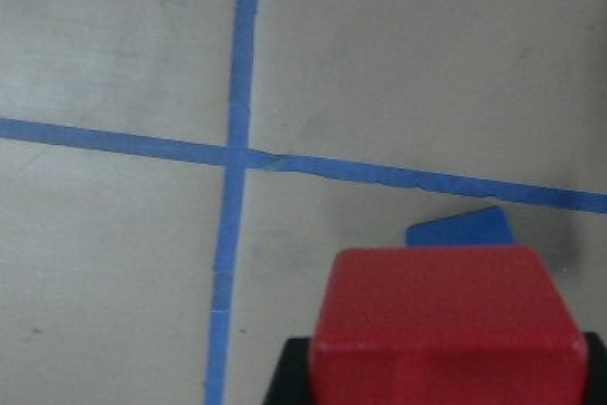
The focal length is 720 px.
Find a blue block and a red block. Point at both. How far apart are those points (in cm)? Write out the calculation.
Blue block: at (473, 229), depth ≈ 33.0 cm
Red block: at (450, 350), depth ≈ 12.8 cm
Difference across the image ≈ 3.1 cm
Depth difference = 33.0 - 12.8 = 20.2 cm
Straight-line distance = sqrt(difference across the image^2 + depth difference^2) = sqrt(3.1^2 + 20.2^2) = 20.4 cm
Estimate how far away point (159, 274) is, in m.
0.356
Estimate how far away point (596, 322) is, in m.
0.364
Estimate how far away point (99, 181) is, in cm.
34.1
